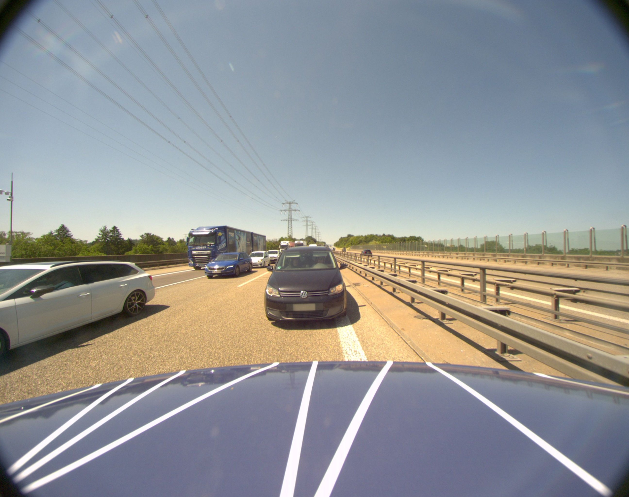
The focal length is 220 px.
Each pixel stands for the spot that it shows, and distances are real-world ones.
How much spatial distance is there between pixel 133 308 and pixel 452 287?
1067 centimetres

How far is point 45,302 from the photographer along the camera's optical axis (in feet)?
11.8

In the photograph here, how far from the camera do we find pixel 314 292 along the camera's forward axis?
4.21 m

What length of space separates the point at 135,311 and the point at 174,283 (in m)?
7.22

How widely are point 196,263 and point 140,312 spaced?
14.0 metres

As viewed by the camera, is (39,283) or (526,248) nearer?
(39,283)

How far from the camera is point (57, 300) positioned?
3.88m

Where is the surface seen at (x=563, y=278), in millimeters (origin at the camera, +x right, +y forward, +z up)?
(14693, 13103, -1647)

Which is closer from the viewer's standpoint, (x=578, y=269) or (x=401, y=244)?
(x=578, y=269)

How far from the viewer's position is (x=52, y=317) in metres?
3.72

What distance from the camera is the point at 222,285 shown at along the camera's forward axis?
1092cm

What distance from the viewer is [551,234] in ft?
74.5

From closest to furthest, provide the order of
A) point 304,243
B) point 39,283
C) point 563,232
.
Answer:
point 39,283
point 563,232
point 304,243

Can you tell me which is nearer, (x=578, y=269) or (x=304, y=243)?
(x=578, y=269)

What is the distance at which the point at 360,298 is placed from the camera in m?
7.19

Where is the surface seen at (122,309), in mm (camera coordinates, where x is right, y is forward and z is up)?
(-4490, 5136, -1360)

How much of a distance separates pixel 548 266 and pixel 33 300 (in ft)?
111

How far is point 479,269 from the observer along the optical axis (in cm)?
1876

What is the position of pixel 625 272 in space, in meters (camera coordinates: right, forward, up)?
(23.54, 16.77, -1.61)

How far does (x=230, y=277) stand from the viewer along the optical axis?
13879mm

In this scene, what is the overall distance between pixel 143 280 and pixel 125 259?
58.8ft

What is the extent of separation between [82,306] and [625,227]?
104 feet

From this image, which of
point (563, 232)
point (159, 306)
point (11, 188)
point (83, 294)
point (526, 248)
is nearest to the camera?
point (83, 294)
